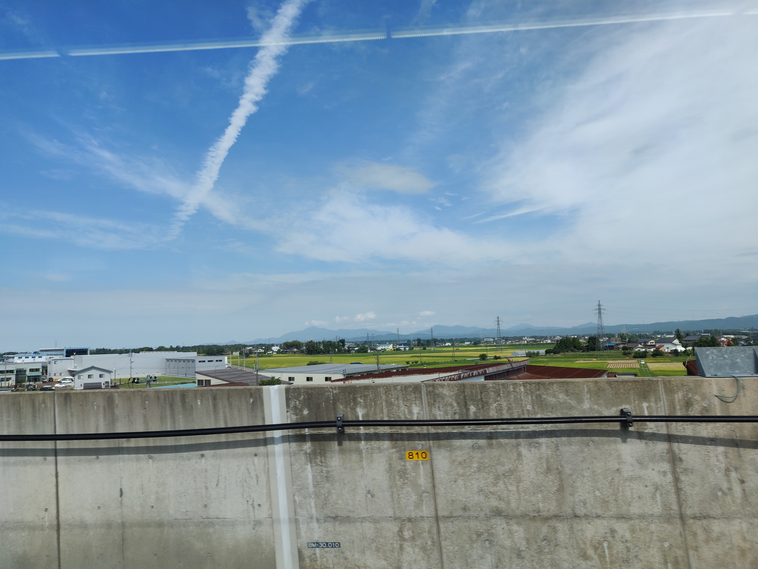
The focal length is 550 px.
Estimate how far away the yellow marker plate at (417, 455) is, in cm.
614.0
